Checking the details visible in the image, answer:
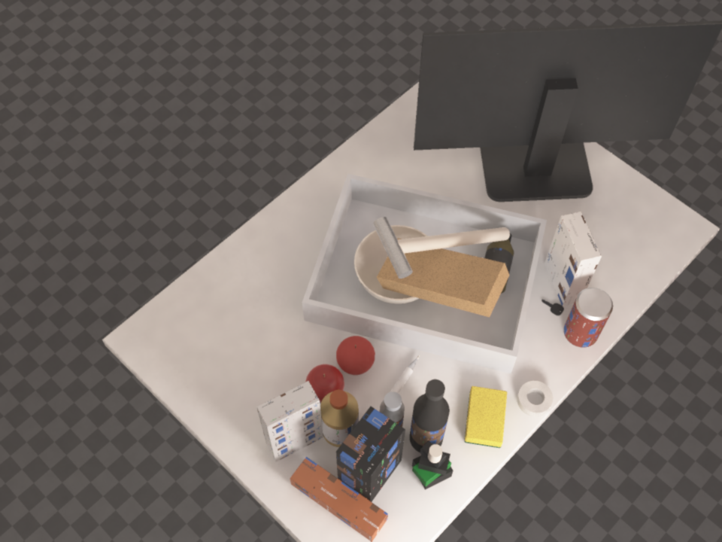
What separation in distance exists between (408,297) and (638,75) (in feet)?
1.935

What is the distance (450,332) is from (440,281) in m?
0.134

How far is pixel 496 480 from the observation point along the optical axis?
248.9 centimetres

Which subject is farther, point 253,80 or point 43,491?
point 253,80

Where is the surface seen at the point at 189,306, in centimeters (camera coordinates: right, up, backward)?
(-32.8, -6.9, -176.7)

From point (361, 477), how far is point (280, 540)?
3.349ft

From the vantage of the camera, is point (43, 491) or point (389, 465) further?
point (43, 491)

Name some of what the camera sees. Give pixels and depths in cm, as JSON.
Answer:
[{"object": "marker", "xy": [404, 377], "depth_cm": 168.1}]

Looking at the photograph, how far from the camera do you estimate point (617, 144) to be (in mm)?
3048

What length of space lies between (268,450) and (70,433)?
3.720 ft

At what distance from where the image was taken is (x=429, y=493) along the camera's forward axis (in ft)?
5.215

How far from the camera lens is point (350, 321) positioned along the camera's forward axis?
1.699 meters

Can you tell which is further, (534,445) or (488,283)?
(534,445)

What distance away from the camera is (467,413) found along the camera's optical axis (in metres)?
1.657

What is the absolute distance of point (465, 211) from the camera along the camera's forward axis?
5.948ft

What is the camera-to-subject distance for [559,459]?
251.9 centimetres

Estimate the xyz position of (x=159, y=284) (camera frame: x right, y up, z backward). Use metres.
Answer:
(-0.609, -0.040, -2.786)

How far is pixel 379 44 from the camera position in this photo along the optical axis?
326.4cm
